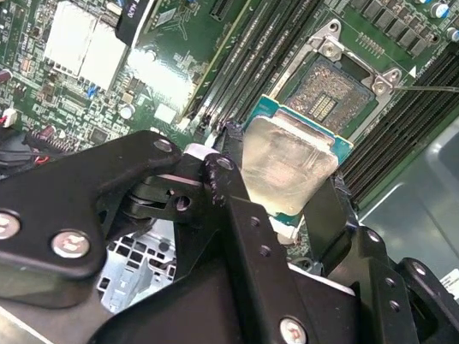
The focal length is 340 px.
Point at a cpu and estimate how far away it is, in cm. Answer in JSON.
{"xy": [286, 165], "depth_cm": 14.7}
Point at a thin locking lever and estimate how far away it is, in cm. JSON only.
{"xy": [447, 87], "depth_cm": 23.9}
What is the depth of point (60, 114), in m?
0.25
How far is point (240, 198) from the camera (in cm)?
9.6
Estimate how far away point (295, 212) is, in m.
0.16
